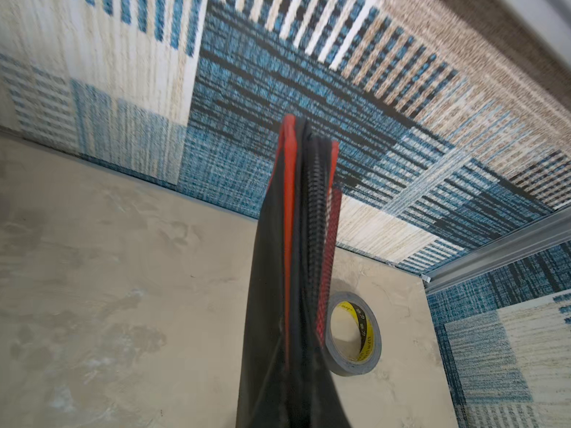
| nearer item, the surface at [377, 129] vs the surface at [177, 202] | the surface at [377, 129] |
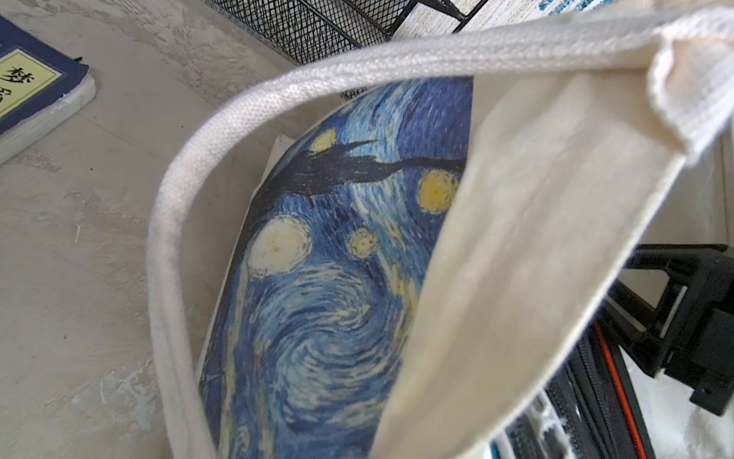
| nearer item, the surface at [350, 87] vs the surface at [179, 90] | the surface at [350, 87] |
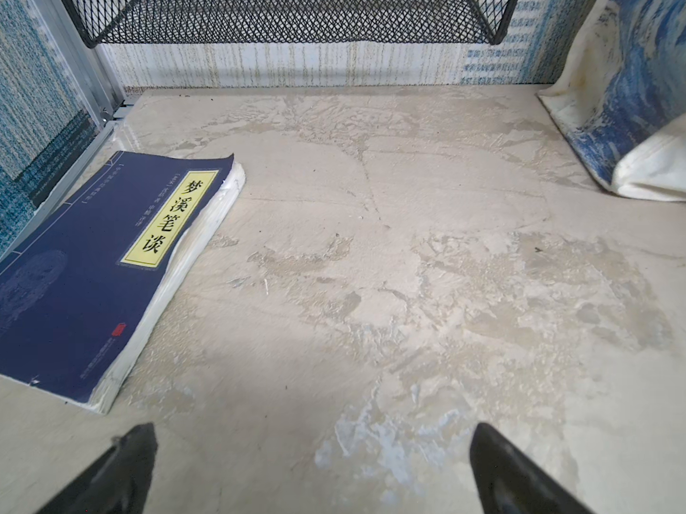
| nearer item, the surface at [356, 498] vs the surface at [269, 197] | the surface at [356, 498] |
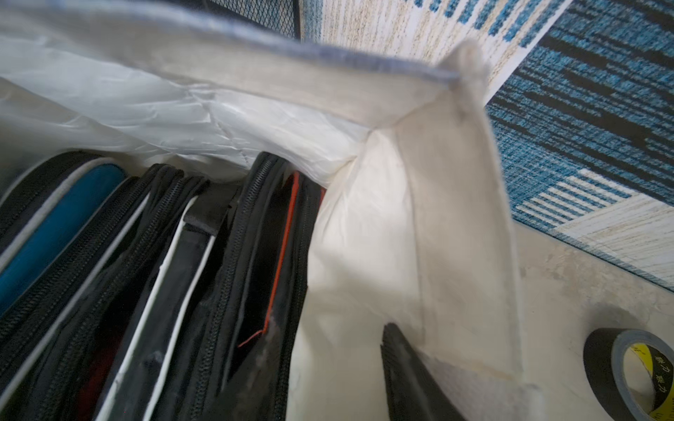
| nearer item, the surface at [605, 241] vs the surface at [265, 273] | the surface at [265, 273] |
